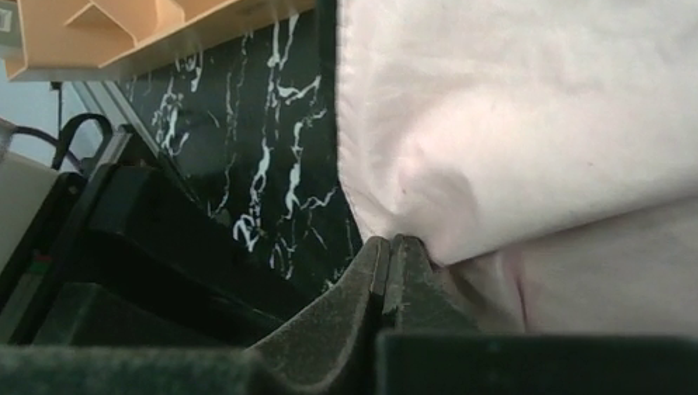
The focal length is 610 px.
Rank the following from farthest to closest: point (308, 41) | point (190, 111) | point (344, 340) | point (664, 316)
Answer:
point (190, 111) > point (308, 41) > point (664, 316) > point (344, 340)

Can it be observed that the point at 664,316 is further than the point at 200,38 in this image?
No

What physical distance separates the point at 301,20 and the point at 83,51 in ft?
0.698

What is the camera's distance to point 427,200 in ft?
0.420

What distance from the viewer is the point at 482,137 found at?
0.115 meters

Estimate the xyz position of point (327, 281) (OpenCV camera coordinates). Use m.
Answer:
(-0.010, 0.045, 0.330)

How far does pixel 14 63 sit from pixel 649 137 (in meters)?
0.504

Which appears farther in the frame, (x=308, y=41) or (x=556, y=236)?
(x=308, y=41)

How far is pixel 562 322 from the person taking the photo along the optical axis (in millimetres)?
120

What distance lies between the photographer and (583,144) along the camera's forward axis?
0.323ft

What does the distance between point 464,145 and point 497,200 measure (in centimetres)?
1.3

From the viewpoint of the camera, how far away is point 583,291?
0.378 ft

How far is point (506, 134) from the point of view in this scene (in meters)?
0.110

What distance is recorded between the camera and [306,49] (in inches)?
12.57

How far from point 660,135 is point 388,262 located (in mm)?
58

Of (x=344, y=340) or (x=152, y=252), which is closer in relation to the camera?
(x=344, y=340)

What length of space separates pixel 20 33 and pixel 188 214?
1.166 ft

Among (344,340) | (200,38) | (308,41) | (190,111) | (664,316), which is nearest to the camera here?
(344,340)

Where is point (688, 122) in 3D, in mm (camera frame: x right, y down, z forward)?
(51, -11, 85)

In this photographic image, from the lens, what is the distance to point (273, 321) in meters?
0.200

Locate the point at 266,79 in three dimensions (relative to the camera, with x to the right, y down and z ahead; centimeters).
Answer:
(-4.7, -6.8, 35.7)

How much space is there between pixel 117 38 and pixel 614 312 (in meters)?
0.429

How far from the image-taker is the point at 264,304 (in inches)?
7.83
